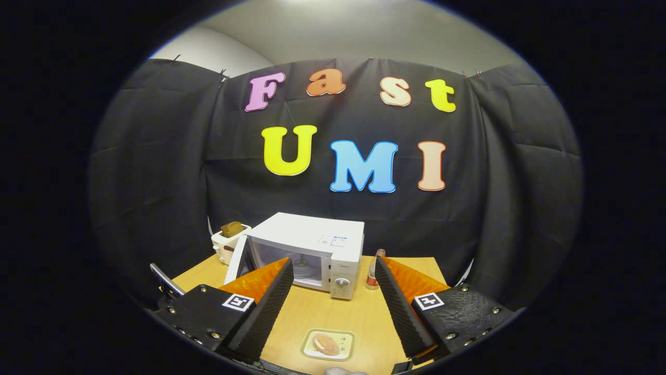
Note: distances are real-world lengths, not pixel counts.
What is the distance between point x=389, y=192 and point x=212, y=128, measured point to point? 122.7 cm
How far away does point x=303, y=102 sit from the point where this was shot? 81.9 cm
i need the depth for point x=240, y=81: 79.6 cm
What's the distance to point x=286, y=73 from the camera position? 78.7 cm
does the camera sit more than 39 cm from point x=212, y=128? Yes
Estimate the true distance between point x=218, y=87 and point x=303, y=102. 75.2 cm
